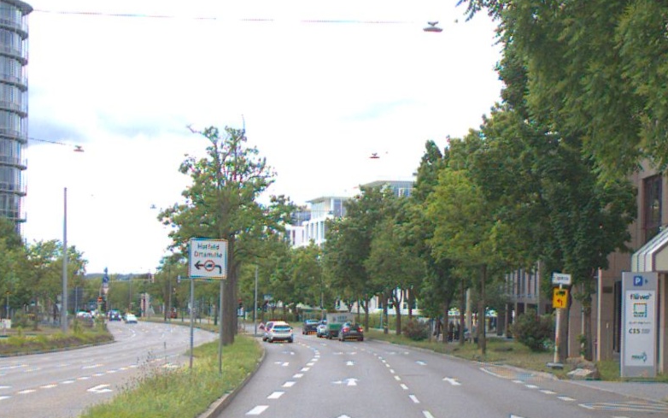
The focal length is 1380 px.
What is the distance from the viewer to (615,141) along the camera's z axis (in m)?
27.6

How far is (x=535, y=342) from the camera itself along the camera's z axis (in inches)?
2746

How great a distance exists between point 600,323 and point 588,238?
11.4 metres

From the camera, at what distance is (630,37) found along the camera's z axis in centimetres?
2399

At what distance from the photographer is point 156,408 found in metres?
22.1

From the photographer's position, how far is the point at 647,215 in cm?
4900

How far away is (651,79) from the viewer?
2411 cm

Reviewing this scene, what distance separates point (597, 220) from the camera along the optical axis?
45.9 meters

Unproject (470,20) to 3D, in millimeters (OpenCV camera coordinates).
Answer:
(2719, -3562, 27670)

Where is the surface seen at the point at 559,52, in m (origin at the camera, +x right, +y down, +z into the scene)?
(4.43, -2.93, 27.27)

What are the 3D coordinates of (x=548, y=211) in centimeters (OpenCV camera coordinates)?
(780, 9, 4995)

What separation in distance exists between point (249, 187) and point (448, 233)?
34.0 ft

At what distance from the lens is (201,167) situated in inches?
3115

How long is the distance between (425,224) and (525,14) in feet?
164

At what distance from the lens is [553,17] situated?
86.6 feet
